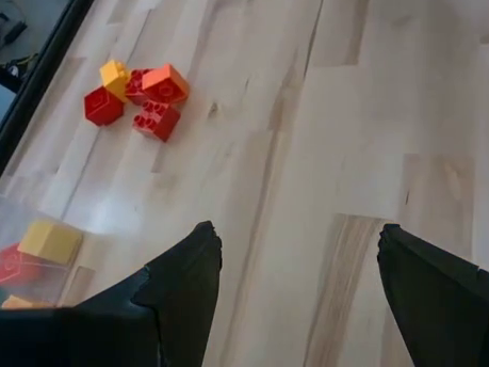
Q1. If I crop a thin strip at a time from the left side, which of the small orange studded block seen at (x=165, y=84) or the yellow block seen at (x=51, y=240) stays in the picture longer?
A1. the small orange studded block

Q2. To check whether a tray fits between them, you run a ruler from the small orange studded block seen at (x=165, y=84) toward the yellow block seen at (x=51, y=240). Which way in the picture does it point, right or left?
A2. left

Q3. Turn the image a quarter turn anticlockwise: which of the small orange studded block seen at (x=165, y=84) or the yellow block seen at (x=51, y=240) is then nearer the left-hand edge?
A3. the small orange studded block

